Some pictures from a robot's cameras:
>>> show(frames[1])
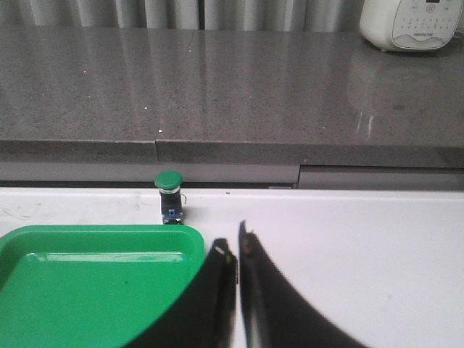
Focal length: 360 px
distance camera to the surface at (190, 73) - 30.3 inches
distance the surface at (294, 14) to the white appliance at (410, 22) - 14.3 inches
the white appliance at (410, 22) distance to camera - 32.4 inches
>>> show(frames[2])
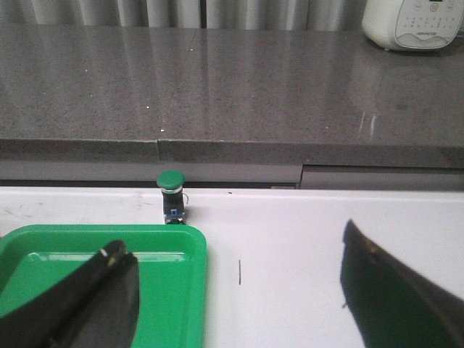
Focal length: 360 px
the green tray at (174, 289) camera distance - 17.0 inches
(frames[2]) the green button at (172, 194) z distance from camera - 19.3 inches
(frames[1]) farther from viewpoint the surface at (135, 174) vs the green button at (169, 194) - the surface at (135, 174)
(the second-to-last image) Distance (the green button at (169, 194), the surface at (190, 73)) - 14.4 inches
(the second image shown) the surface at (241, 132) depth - 22.1 inches
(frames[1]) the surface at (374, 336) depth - 15.4 inches
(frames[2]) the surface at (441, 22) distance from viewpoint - 32.1 inches
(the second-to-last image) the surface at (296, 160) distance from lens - 21.8 inches
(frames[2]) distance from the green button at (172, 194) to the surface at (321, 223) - 8.7 inches
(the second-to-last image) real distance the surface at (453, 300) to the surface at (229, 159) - 13.4 inches
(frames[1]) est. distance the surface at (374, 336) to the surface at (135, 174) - 15.8 inches
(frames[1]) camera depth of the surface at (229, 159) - 21.9 inches
